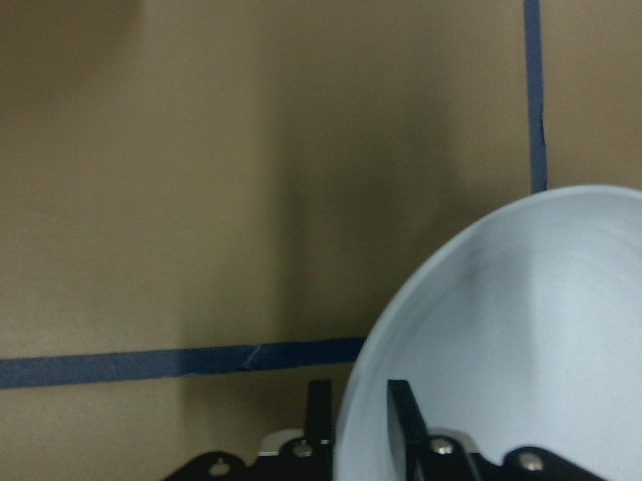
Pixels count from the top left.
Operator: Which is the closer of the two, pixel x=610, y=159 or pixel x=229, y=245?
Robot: Pixel x=229, y=245
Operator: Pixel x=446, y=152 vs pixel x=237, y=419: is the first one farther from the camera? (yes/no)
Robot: Yes
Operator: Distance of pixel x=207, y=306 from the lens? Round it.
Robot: 18 cm
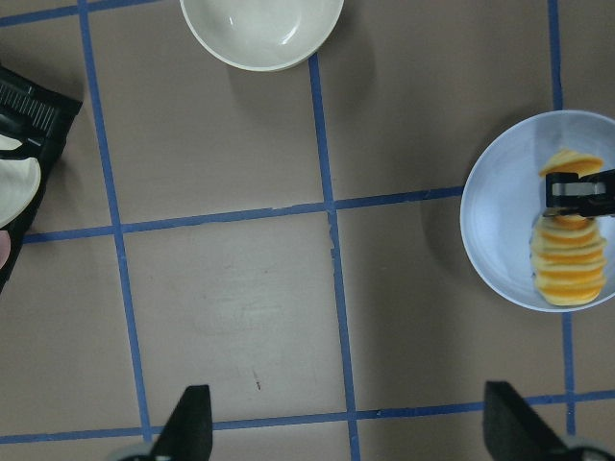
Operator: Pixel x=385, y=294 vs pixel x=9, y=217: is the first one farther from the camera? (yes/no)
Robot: Yes
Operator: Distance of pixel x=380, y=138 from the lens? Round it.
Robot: 47 cm
